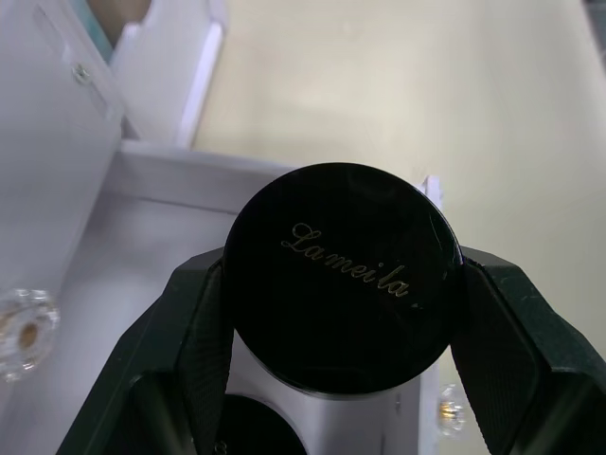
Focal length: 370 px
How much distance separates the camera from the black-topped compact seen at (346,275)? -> That's 7.8cm.
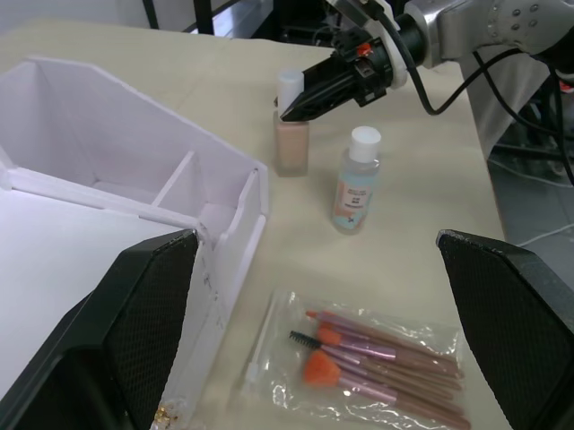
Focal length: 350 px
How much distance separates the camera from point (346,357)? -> That's 25.4cm.
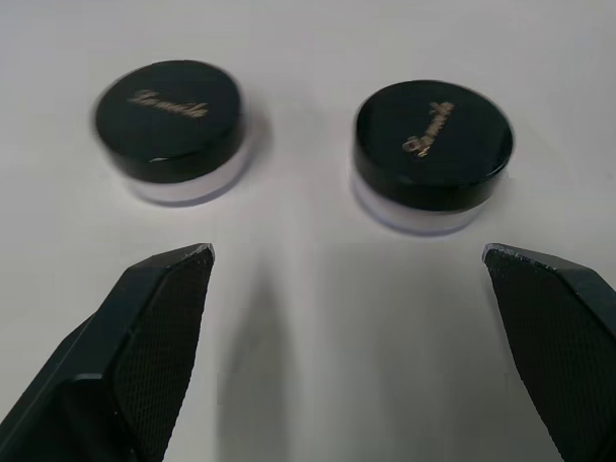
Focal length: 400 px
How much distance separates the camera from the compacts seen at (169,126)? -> That's 14.2cm.
